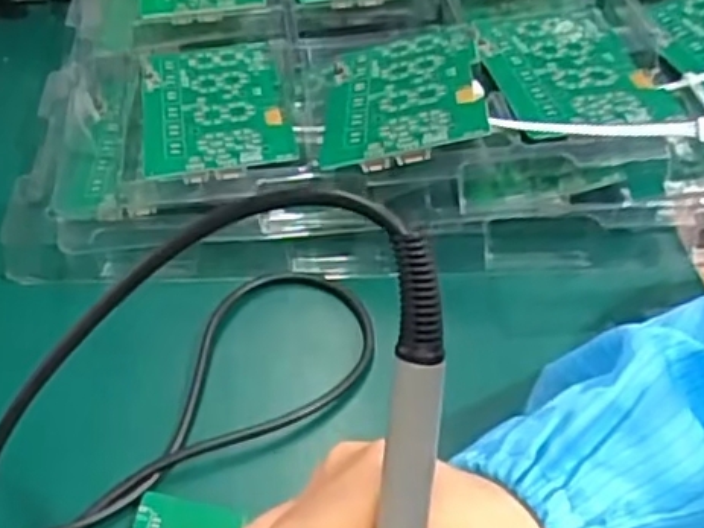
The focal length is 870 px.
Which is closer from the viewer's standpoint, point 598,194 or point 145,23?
point 598,194

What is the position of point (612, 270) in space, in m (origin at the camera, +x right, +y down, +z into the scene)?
(0.129, 0.002, 0.464)

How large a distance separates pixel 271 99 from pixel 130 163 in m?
0.09

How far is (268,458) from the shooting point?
0.39 meters

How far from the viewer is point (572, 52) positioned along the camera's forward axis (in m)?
0.53

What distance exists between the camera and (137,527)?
0.35 metres

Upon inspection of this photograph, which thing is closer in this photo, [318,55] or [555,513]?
[555,513]

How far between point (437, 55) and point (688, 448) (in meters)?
0.27

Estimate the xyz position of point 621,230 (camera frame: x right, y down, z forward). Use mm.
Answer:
(134, -18, 466)

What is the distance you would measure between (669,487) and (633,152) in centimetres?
21.0

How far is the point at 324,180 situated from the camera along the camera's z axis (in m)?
0.43

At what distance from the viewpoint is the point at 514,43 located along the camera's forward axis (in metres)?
0.54

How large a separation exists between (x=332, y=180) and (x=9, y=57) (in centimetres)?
30.6

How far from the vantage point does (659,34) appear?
547mm

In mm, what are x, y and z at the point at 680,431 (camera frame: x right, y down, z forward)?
(99, 51, 290)

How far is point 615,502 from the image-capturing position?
0.28 metres

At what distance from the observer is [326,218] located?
0.44m

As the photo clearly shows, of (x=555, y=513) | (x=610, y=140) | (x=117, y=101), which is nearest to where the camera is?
(x=555, y=513)

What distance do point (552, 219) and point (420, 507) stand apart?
256 millimetres

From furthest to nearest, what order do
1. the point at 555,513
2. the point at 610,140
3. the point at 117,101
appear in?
the point at 117,101 → the point at 610,140 → the point at 555,513

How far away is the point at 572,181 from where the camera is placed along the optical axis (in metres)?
0.47

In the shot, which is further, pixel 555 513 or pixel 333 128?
pixel 333 128
